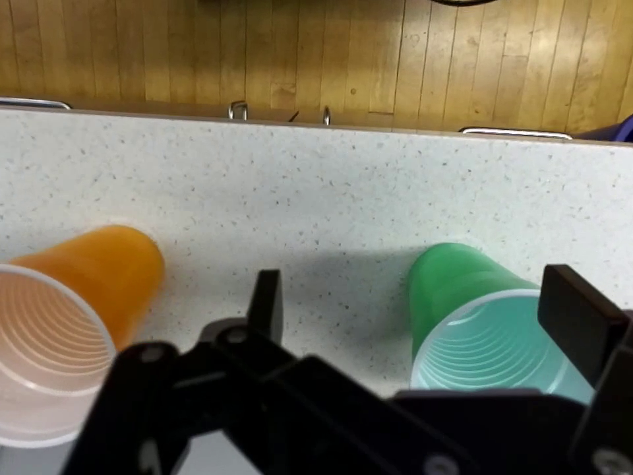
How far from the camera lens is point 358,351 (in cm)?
34.4

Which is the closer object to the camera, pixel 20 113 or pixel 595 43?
pixel 20 113

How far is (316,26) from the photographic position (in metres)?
1.069

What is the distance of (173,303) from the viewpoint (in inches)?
13.20

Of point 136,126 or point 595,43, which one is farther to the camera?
point 595,43

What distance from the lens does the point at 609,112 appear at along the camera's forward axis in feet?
3.637

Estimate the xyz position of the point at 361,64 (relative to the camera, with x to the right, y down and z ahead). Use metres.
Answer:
(0.103, -0.393, 1.092)

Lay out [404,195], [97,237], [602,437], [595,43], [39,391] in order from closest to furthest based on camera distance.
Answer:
[602,437] < [39,391] < [97,237] < [404,195] < [595,43]

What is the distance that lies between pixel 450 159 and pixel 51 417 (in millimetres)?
263

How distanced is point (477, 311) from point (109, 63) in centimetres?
107.4

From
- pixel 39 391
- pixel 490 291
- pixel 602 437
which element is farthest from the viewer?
pixel 39 391

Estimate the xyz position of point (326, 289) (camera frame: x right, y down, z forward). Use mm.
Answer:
(7, 36, 330)

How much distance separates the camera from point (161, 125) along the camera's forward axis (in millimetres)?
299

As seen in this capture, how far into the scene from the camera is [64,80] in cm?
112.1

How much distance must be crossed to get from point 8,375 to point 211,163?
0.524ft

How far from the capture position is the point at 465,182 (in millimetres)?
306

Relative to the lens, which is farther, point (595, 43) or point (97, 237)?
point (595, 43)

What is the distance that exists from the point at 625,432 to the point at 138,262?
0.261m

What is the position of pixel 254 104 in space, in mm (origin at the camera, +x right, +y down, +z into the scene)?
(-145, -311, 1125)

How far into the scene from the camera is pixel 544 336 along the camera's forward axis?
26.5cm

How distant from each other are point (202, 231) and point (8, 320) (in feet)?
0.386

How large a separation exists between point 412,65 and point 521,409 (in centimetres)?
110.1

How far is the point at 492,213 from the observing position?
31.2 cm
